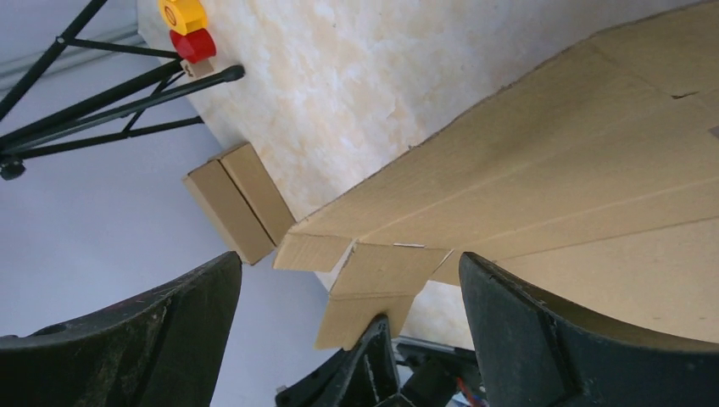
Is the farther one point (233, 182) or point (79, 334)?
point (233, 182)

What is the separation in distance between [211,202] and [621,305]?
0.538m

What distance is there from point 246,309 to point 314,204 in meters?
0.303

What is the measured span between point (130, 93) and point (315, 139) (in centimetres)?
30.2

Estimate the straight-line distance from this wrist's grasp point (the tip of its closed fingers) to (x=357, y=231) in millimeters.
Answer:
76

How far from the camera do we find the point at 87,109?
0.487 metres

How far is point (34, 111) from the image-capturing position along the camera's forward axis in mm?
614

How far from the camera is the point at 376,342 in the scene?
303 millimetres

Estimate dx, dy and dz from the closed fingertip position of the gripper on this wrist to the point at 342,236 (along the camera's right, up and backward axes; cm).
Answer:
(-0.7, 0.1, -8.4)

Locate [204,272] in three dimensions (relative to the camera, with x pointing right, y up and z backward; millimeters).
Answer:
(-47, -20, -112)

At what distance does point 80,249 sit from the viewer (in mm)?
607

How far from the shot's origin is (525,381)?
0.296 ft

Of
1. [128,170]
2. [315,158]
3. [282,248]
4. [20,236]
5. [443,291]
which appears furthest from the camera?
[128,170]

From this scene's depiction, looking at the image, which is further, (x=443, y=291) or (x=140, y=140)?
(x=140, y=140)

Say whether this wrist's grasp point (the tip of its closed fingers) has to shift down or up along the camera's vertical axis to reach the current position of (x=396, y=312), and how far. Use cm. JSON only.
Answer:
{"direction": "down", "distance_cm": 7.0}

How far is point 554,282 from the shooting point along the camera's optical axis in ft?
0.965

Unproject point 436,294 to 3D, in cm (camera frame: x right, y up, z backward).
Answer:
(9.6, -11.1, -46.0)

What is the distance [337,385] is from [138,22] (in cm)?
70.7

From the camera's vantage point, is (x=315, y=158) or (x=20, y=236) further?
(x=20, y=236)

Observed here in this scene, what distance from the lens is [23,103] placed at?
0.608 metres

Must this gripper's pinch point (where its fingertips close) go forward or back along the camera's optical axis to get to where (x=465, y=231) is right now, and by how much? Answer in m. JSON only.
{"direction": "forward", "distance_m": 0.093}

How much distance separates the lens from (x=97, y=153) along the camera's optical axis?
2.107 ft

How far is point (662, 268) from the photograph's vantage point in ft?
0.754

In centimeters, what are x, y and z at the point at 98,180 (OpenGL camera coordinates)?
(-45.8, 4.5, -63.6)

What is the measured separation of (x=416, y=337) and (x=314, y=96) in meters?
0.397

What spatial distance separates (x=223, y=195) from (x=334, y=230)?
0.425 m

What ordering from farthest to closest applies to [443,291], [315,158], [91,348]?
[315,158] → [443,291] → [91,348]
